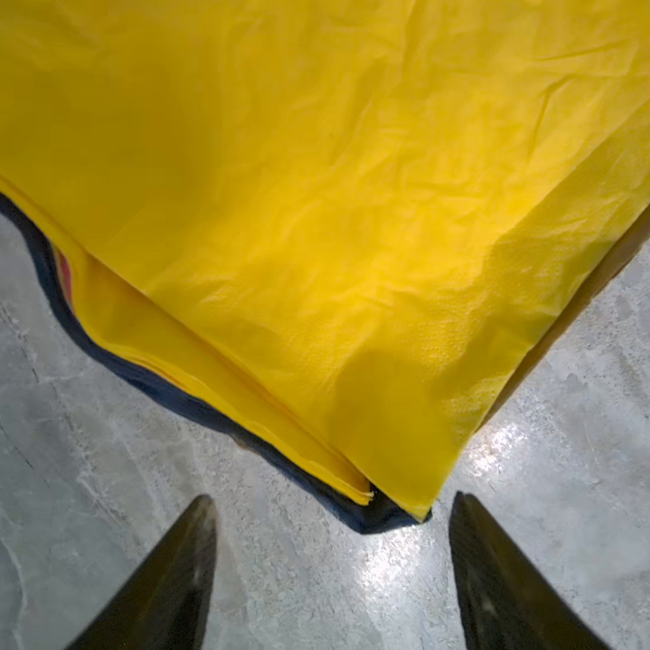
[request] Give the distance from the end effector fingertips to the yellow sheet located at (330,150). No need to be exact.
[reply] about 10 centimeters
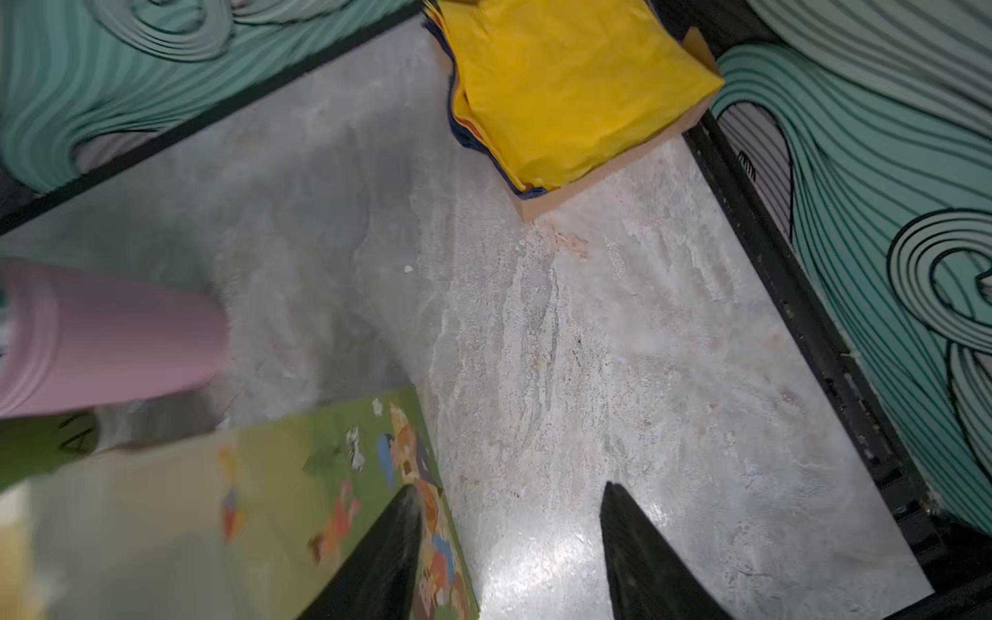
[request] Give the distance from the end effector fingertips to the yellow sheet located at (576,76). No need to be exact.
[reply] about 36 centimeters
